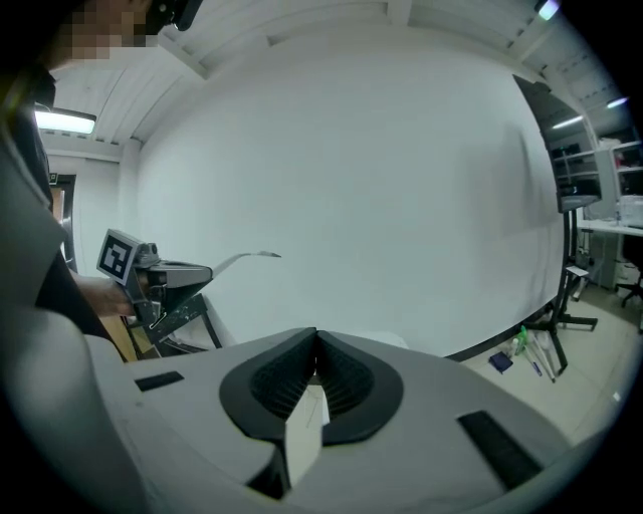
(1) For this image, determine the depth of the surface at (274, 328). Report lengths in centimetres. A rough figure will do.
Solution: 89 centimetres
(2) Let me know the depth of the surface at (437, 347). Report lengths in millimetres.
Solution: 729 millimetres
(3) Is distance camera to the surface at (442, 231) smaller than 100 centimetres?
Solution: yes
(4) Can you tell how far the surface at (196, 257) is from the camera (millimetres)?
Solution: 922 millimetres
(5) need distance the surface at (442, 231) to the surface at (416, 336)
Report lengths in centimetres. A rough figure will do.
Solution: 61 centimetres
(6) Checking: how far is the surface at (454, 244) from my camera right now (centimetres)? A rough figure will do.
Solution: 64 centimetres
